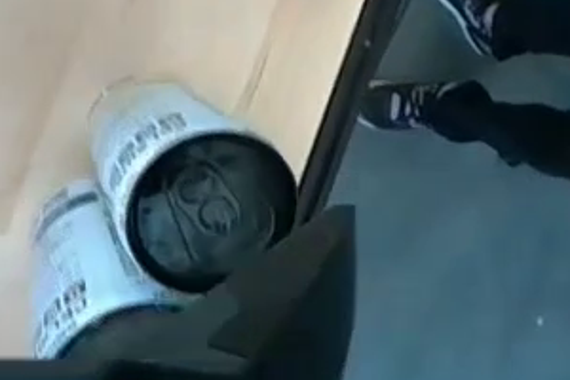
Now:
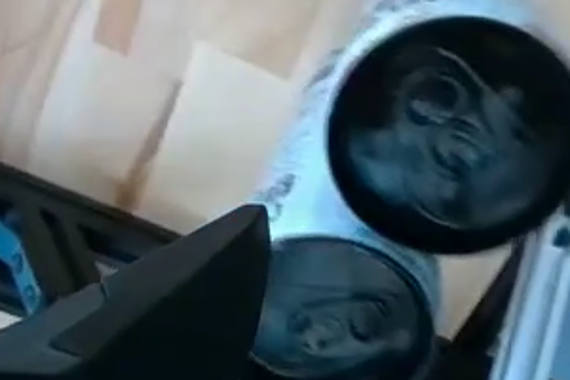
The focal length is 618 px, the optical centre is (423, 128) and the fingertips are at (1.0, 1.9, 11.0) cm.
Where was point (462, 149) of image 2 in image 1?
[220, 217]
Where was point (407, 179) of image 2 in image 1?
[189, 247]
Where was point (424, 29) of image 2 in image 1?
[184, 143]
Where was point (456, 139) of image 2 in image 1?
[215, 212]
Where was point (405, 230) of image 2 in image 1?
[191, 283]
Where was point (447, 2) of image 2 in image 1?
[191, 124]
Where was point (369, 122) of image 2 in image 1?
[154, 217]
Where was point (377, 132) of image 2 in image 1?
[161, 221]
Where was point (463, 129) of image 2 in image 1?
[217, 204]
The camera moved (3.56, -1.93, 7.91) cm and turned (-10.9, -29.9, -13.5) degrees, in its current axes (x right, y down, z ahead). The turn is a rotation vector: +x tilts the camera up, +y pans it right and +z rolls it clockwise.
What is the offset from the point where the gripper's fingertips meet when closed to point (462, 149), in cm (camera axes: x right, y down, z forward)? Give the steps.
Same point in image 1: (220, 217)
Lens distortion: small
With the camera's turn undone = (220, 217) rotated by (10.9, 29.9, 13.5) degrees = (549, 86)
Disparity in x = 549 - 462 = 87 px
Pixels from centre = 549 - 423 = 126 px
Depth = (focal length * move right - pixels from centre * move ahead) / disparity = (618 * 3.56 - 126 * 7.91) / 87 = (2200.08 - 996.66) / 87 = 1203.42 / 87 = 13.8 cm
Right of the camera = (x - centre x) * depth / focal length = (462 - 423) * 13.8 / 618 = 0.9 cm
Down from the camera = (y - centre y) * depth / focal length = (149 - 128) * 13.8 / 618 = 0.5 cm
From the fingertips = (right, down, depth) - fingertips = (0.9, 0.5, 13.8) - (1.0, 1.9, 11.0) = (-0.1, -1.4, 2.8) cm
Is that point where the fingertips would close? no
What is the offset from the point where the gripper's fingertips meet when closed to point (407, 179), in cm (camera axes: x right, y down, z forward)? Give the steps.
Same point in image 1: (189, 247)
Lens distortion: small
With the camera's turn undone = (189, 247) rotated by (10.9, 29.9, 13.5) degrees = (515, 106)
Disparity in x = 515 - 407 = 108 px
Pixels from centre = 515 - 423 = 92 px
Depth = (focal length * move right - pixels from centre * move ahead) / disparity = (618 * 3.56 - 92 * 7.91) / 108 = (2200.08 - 727.72) / 108 = 1472.36 / 108 = 13.6 cm
Right of the camera = (x - centre x) * depth / focal length = (407 - 423) * 13.6 / 618 = -0.4 cm
Down from the camera = (y - centre y) * depth / focal length = (179 - 128) * 13.6 / 618 = 1.1 cm
From the fingertips = (right, down, depth) - fingertips = (-0.4, 1.1, 13.6) - (1.0, 1.9, 11.0) = (-1.4, -0.8, 2.6) cm
Is that point where the fingertips would close? no
